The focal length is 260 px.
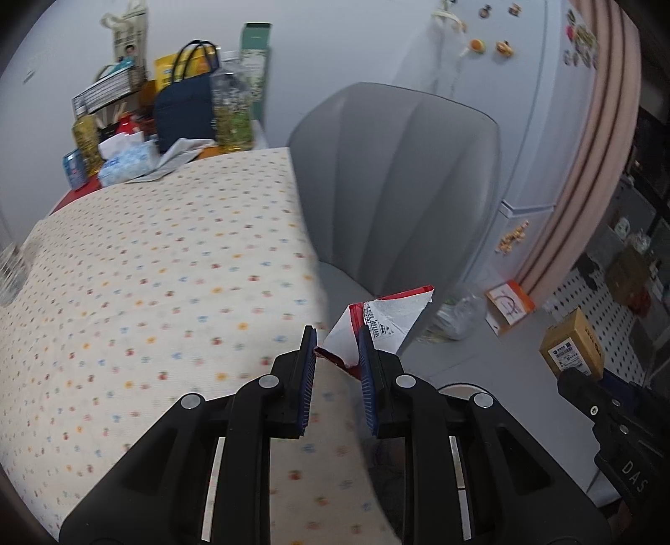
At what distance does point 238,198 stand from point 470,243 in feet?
1.129

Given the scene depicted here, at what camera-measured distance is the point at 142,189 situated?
0.373 meters

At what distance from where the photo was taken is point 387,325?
0.138 m

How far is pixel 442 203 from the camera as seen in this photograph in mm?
398

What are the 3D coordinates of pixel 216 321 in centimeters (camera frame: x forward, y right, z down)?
(20.3, -10.2, 4.6)

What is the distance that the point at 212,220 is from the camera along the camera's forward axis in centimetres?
30.5

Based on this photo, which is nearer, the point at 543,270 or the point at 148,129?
the point at 148,129

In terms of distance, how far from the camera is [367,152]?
511 millimetres

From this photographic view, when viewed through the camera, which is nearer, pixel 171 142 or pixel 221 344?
pixel 221 344

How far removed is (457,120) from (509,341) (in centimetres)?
108.8

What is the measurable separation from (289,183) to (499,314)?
1105 mm

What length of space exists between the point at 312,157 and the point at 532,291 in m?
1.264

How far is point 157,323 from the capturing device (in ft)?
0.631

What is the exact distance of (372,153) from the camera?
507 millimetres

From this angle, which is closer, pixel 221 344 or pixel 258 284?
pixel 221 344

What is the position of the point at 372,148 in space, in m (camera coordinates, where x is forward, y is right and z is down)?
(0.503, 0.080, -0.254)

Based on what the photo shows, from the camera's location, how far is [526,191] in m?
0.675

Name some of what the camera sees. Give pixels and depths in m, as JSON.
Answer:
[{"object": "desk", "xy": [146, 272], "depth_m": 0.234}, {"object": "torn red-and-white wrapper", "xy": [382, 322], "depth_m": 0.139}]
